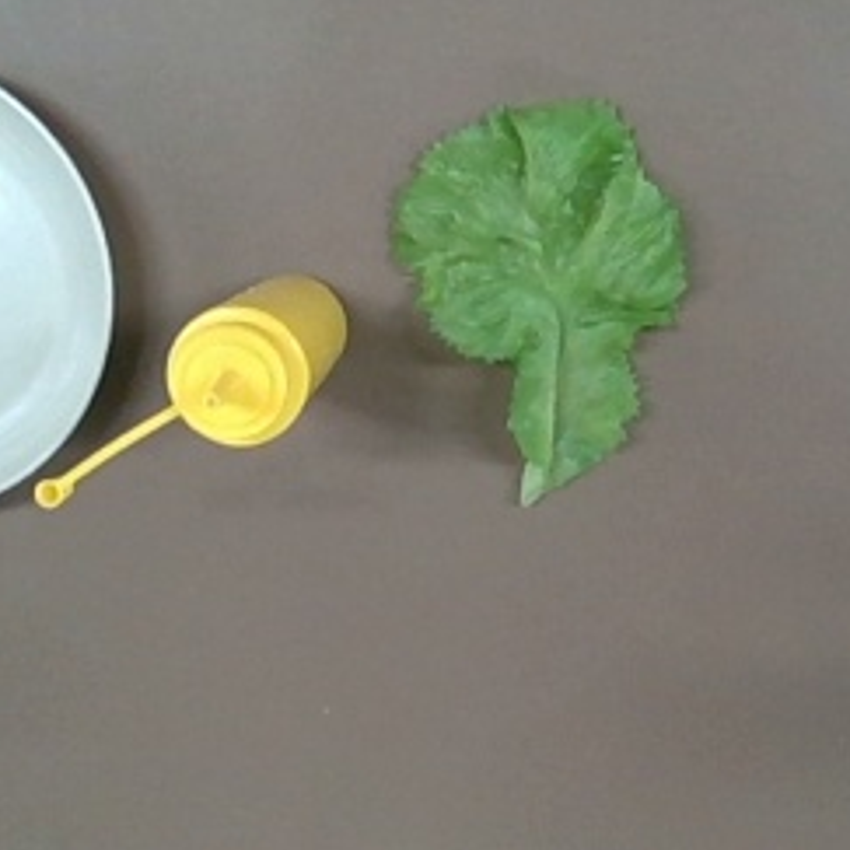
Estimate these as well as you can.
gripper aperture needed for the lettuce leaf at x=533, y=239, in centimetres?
11.0

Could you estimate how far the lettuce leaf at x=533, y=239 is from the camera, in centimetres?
56.4

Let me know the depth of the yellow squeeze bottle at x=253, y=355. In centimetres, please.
43.6

